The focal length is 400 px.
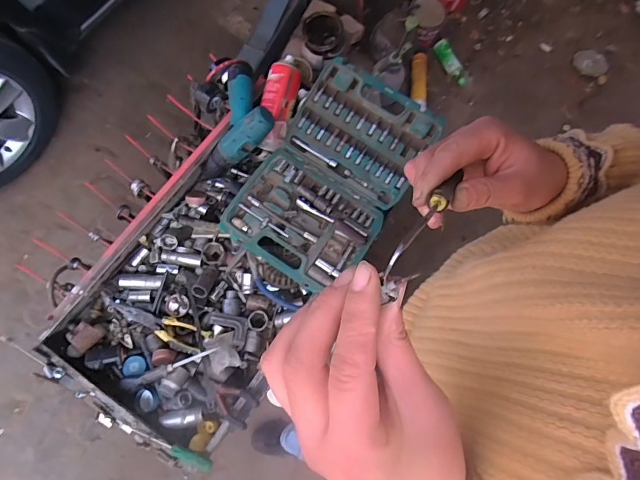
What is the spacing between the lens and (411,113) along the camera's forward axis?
723 mm

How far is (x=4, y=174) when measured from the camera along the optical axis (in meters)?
1.425

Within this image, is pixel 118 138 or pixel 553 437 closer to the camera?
pixel 553 437

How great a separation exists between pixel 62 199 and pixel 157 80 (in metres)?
0.583

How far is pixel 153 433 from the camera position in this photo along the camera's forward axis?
637 mm

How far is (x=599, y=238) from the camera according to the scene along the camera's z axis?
0.249 meters

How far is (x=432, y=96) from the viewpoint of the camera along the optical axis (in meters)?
1.670

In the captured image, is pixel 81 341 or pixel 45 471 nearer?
pixel 81 341

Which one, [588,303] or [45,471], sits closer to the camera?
[588,303]

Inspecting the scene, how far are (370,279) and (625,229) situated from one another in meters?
0.179

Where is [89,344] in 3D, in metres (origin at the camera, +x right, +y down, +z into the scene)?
(-0.396, 0.180, 0.691)

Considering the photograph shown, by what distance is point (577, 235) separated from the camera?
0.262 meters

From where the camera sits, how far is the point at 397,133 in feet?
2.380

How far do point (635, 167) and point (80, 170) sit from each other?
1633mm

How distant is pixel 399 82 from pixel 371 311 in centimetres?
142.5

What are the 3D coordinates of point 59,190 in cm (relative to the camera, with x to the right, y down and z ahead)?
(-95.5, -18.2, 146.8)

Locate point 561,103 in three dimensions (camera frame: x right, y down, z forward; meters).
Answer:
(1.039, -0.586, 1.712)

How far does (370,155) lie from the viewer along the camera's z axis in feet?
2.402

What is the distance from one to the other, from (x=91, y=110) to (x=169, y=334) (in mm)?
1250

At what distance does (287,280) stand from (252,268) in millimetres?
65

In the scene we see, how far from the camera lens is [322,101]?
74.1cm

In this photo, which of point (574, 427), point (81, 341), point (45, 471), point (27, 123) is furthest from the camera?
point (27, 123)

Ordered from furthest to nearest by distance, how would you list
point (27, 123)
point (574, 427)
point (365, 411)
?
point (27, 123) > point (574, 427) > point (365, 411)
